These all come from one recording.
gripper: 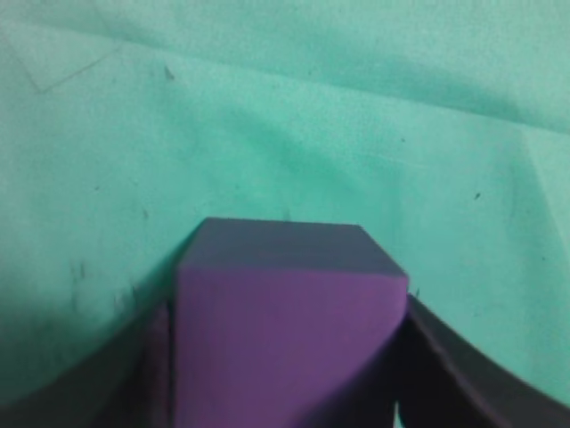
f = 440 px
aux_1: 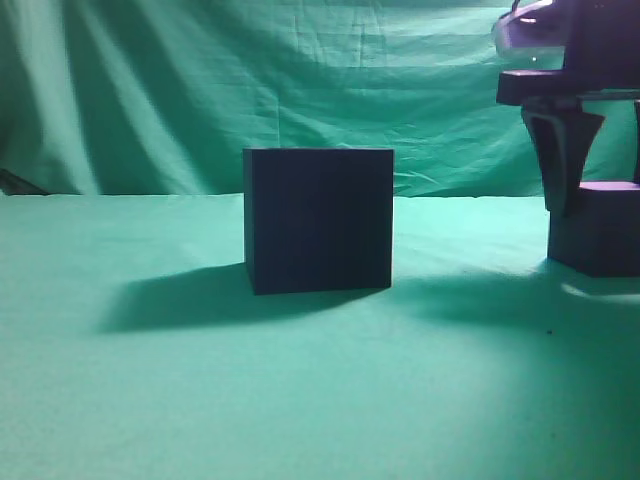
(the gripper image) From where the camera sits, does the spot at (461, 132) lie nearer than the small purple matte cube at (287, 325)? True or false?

false

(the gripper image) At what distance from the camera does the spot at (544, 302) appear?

around 167mm

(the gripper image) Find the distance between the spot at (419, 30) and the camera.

around 149mm

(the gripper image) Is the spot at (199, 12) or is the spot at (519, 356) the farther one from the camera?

the spot at (519, 356)

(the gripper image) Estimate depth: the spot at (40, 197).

around 145mm

